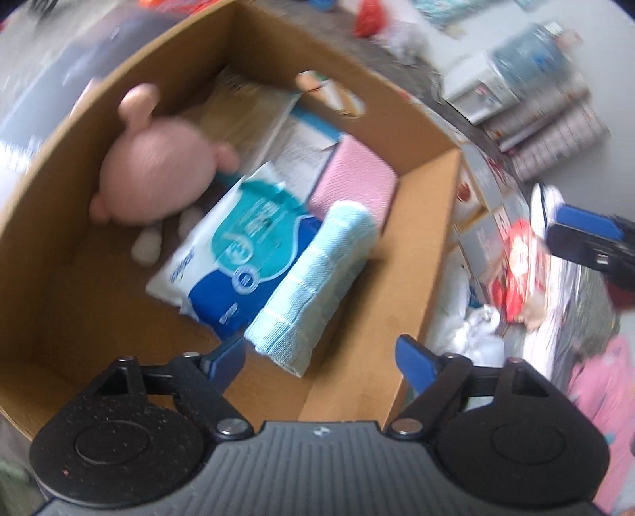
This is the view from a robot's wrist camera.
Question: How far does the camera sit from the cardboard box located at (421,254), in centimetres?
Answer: Around 23.1 cm

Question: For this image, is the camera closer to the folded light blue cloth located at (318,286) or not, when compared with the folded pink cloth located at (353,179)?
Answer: Yes

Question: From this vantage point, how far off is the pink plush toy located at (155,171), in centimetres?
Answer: Around 16.2 cm

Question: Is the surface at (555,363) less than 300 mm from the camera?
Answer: No

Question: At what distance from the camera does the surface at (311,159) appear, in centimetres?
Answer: Around 27.4 cm

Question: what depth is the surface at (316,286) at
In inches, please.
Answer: Around 8.2 in

